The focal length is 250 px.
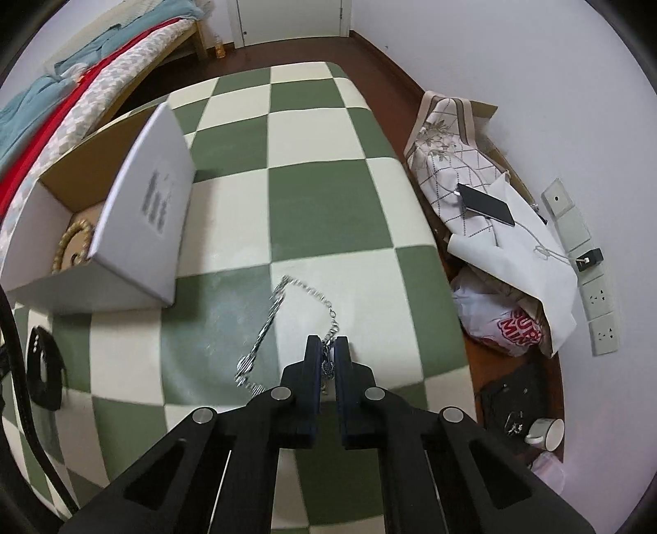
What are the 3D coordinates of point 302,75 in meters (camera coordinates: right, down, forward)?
(-0.031, -0.252, 0.238)

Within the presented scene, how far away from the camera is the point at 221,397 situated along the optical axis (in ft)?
0.389

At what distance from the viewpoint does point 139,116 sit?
11.2 centimetres

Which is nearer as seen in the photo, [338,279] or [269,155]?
[338,279]

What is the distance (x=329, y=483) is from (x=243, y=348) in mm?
89

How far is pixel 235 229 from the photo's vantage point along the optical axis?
0.155m

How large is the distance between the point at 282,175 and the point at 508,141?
2.452 feet

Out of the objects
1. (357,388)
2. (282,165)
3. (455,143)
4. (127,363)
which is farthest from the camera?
(455,143)

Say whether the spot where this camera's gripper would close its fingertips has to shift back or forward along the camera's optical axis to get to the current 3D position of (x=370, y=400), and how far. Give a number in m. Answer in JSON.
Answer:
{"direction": "back", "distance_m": 0.060}

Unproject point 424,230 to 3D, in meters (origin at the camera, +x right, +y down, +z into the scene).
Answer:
(0.065, -0.032, 0.158)

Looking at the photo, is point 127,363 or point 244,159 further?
point 244,159

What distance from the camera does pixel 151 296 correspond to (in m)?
0.116

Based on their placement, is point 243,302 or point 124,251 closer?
point 124,251

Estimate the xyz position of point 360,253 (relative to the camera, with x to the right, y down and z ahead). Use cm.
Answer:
(2.0, -1.5, 15.0)

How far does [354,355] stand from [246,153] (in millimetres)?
171

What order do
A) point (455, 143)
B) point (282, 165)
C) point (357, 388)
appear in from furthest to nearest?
point (455, 143) → point (282, 165) → point (357, 388)

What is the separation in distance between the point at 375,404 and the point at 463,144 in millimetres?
709

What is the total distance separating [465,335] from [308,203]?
0.572m

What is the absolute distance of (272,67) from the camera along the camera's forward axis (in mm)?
251

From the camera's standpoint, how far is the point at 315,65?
25.3 centimetres

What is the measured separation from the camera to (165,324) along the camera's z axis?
0.131 meters

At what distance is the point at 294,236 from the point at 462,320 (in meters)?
0.517

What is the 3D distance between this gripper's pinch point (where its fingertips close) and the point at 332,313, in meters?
0.020

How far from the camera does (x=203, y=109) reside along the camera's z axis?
21.3 cm

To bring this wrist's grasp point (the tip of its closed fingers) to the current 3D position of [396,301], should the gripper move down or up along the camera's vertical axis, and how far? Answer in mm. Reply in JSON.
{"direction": "up", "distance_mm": 24}

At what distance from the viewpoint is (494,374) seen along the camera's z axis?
522mm

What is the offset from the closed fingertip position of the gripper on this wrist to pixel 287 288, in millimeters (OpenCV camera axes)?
(-23, -32, 12)
